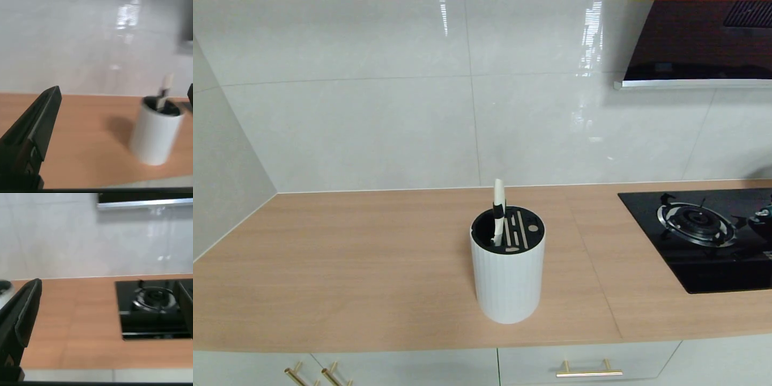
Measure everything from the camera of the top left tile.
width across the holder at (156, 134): 14 centimeters
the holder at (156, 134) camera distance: 56 centimeters
